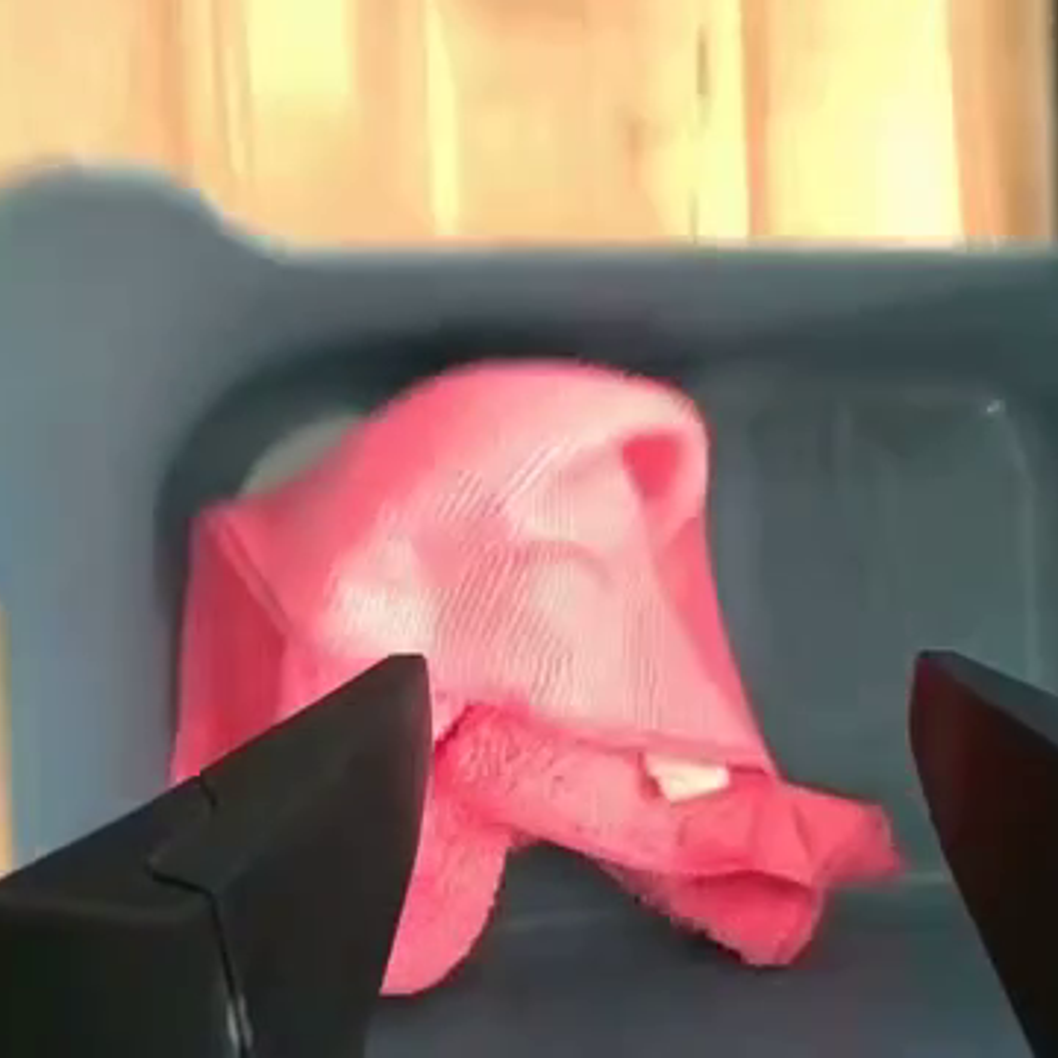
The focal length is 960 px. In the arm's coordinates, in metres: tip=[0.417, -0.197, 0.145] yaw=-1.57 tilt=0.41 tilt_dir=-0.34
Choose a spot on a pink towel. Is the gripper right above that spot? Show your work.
Pink towel: pixel (480, 542)
Going straight down, the gripper lands at: (580, 628)
Offset right in the image ≈ -0.022 m
Offset up in the image ≈ 0.018 m
Image right, in the arm's axes = (cos(yaw), sin(yaw)) = (cos(-1.57), sin(-1.57)) = (0.001, -1.000)
Image up, in the arm's axes = (-sin(yaw), cos(yaw)) = (1.000, 0.001)
Move = offset right × image right + offset up × image up = -0.022 × (0.001, -1.000) + 0.018 × (1.000, 0.001) = (0.018, 0.022) m
Goal = tip + move = (0.417, -0.197) + (0.018, 0.022) = (0.435, -0.175) m
Distance to move = √(0.018² + 0.022²) = 0.028 m
Lined up (within 0.02 m)? 0.028 ≥ 0.02, so no
